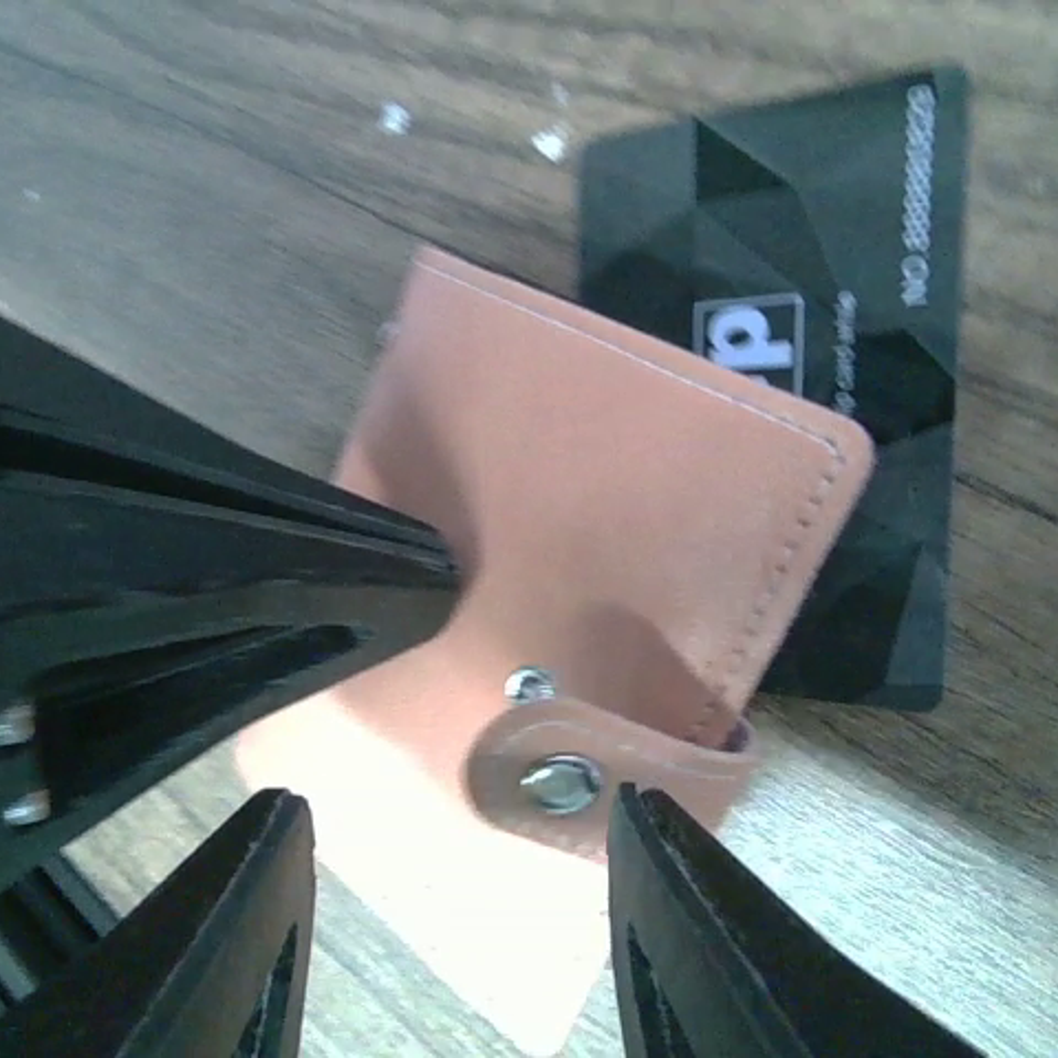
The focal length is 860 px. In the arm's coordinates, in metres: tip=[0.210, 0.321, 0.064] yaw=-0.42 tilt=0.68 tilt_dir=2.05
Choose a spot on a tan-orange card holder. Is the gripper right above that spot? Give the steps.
Tan-orange card holder: pixel (638, 505)
Where the gripper would land: (508, 808)
Error right in the image ≈ 0.009 m
Error up in the image ≈ 0.037 m
Image right, in the arm's axes = (cos(yaw), sin(yaw)) = (cos(-0.42), sin(-0.42)) = (0.913, -0.408)
Image up, in the arm's axes = (-sin(yaw), cos(yaw)) = (0.408, 0.913)
Move = error right × image right + error up × image up = 0.009 × (0.913, -0.408) + 0.037 × (0.408, 0.913) = (0.023, 0.030) m
Goal = tip + move = (0.210, 0.321) + (0.023, 0.030) = (0.233, 0.351) m
Length of the move = √(0.023² + 0.030²) = 0.038 m
Lined up (within 0.02 m)? 0.038 ≥ 0.02, so no
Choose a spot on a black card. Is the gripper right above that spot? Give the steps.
Black card: pixel (781, 241)
Where the gripper would land: (508, 808)
Error right in the image ≈ 0.023 m
Error up in the image ≈ 0.074 m
Image right, in the arm's axes = (cos(yaw), sin(yaw)) = (cos(-0.42), sin(-0.42)) = (0.913, -0.408)
Image up, in the arm's axes = (-sin(yaw), cos(yaw)) = (0.408, 0.913)
Move = error right × image right + error up × image up = 0.023 × (0.913, -0.408) + 0.074 × (0.408, 0.913) = (0.051, 0.058) m
Goal = tip + move = (0.210, 0.321) + (0.051, 0.058) = (0.261, 0.379) m
Length of the move = √(0.051² + 0.058²) = 0.077 m
Lined up (within 0.02 m)? 0.077 ≥ 0.02, so no
